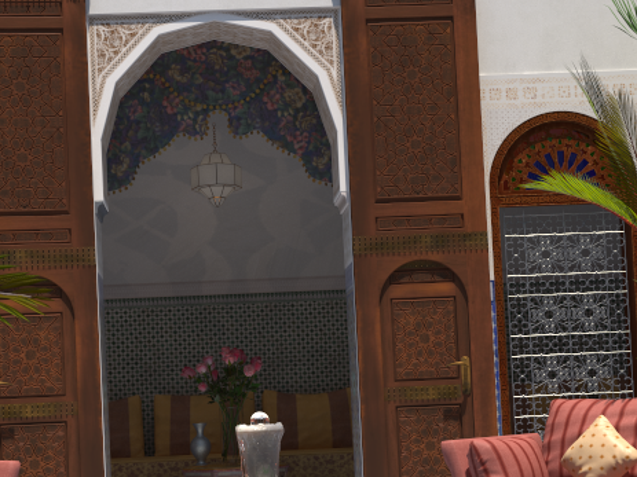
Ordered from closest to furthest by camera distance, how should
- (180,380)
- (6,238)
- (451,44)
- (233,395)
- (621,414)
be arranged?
1. (621,414)
2. (6,238)
3. (451,44)
4. (233,395)
5. (180,380)

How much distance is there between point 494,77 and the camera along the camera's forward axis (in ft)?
17.5

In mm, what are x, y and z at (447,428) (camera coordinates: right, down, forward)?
(545, 801, 5060)

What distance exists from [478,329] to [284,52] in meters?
1.47

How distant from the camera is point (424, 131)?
206 inches

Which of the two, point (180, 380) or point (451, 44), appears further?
point (180, 380)

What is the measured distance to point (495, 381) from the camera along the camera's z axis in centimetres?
515

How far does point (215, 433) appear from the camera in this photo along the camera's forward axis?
276 inches

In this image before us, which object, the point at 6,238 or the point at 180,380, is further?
the point at 180,380

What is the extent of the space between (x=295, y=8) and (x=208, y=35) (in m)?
0.42

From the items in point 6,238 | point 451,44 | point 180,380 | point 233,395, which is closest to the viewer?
point 6,238

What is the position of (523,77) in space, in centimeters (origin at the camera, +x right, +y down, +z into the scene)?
(88, -68, 536)

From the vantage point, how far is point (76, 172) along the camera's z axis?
5.06m

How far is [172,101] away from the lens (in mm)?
5505

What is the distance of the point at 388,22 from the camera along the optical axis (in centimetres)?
528

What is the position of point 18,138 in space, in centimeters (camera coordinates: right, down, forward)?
(-125, -42, 504)

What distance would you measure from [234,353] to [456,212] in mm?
1439

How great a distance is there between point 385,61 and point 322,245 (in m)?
2.42

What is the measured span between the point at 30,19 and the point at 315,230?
2822mm

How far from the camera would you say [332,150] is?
5.46m

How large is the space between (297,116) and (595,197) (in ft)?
4.89

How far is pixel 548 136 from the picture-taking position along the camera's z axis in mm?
5357

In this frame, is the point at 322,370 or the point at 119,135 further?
the point at 322,370
